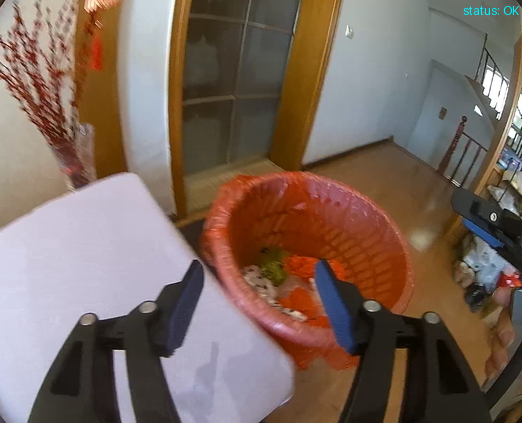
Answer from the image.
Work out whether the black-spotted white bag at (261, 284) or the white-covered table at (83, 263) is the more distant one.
The black-spotted white bag is farther.
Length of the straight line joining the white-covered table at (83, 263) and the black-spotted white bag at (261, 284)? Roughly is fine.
Around 0.3m, point to point.
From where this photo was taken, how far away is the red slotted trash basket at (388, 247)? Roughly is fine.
The camera is 0.3m from the red slotted trash basket at (388, 247).
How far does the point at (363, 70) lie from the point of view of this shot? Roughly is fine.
1.5m from the camera.
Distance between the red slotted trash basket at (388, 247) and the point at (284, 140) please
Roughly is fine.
I'd say 1.5m.
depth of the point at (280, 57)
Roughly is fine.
Roughly 1.3m from the viewpoint.
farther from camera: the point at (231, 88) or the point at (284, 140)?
The point at (284, 140) sits farther back.
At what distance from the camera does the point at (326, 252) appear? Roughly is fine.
The camera is 0.4m from the point at (326, 252).
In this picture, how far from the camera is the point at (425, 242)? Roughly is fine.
About 1.4m from the camera.
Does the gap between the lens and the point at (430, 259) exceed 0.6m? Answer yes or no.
yes
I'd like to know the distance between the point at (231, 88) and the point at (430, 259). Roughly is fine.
Looks like 1.8m.
